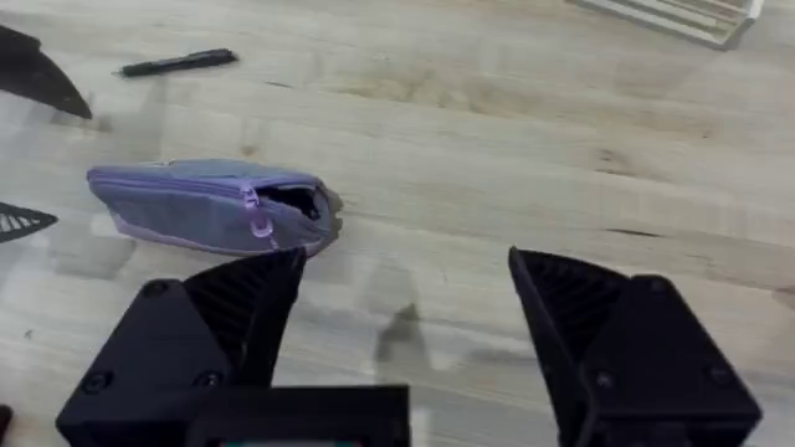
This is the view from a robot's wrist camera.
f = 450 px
the bag max extent ... 21.9 centimeters
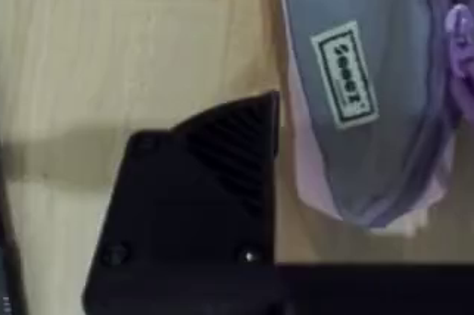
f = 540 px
the small woven label max extent ... 3.9 centimeters
